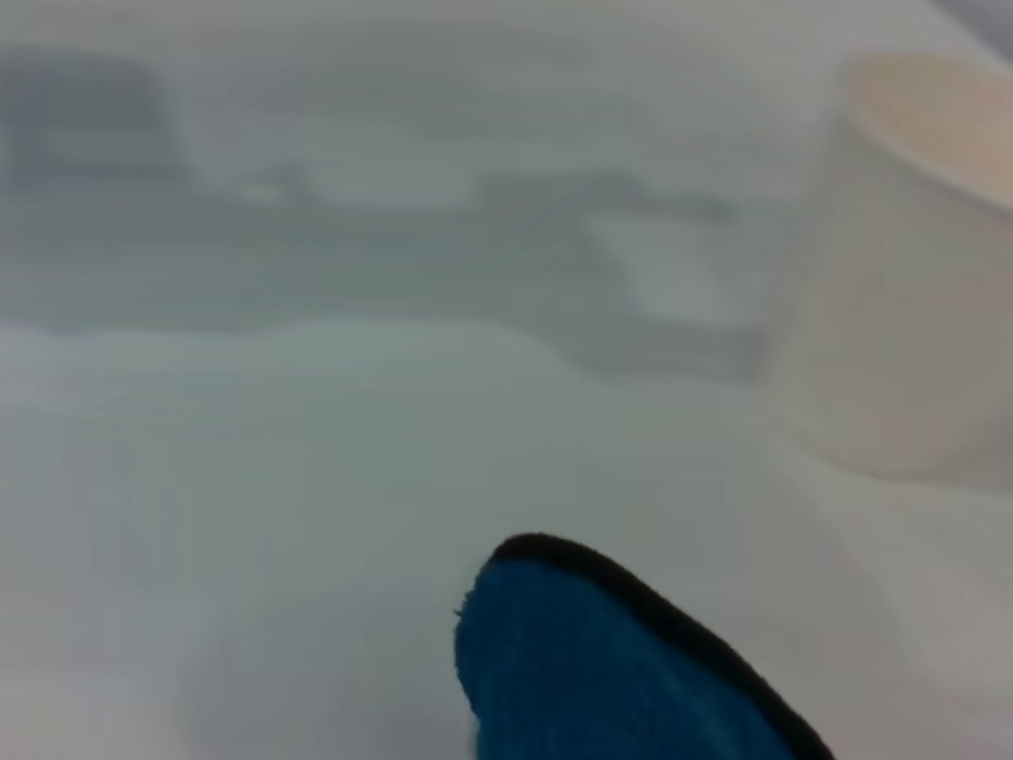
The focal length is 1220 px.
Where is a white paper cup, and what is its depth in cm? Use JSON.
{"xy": [898, 398], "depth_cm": 30.5}
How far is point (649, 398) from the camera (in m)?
0.343
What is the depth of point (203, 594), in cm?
27.7
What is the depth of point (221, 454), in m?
0.308
